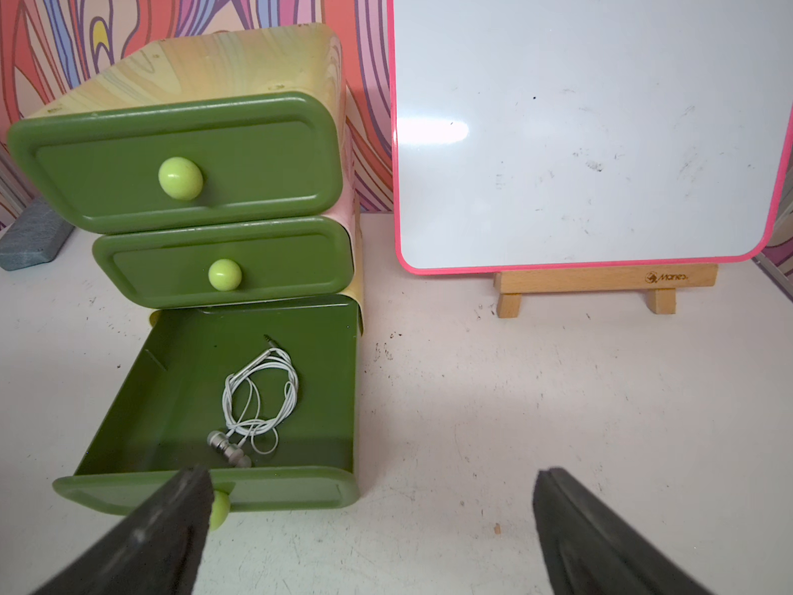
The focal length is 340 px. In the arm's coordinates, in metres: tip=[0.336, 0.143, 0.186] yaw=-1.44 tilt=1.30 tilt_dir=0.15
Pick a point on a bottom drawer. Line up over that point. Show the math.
Bottom drawer: at (123, 403)
Going straight down, the gripper lands: below the image
Gap right in the image ≈ -0.226 m
Gap up in the image ≈ 0.114 m
Image right, in the arm's axes = (cos(yaw), sin(yaw)) = (cos(-1.44), sin(-1.44)) = (0.130, -0.991)
Image up, in the arm's axes = (-sin(yaw), cos(yaw)) = (0.991, 0.130)
Move = gap right × image right + gap up × image up = -0.226 × (0.130, -0.991) + 0.114 × (0.991, 0.130) = (0.084, 0.239) m
New position = tip + move = (0.336, 0.143) + (0.084, 0.239) = (0.420, 0.382) m
Distance to move = √(0.084² + 0.239²) = 0.253 m
Lined up before the move (within 0.02 m)? 0.253 ≥ 0.02, so no
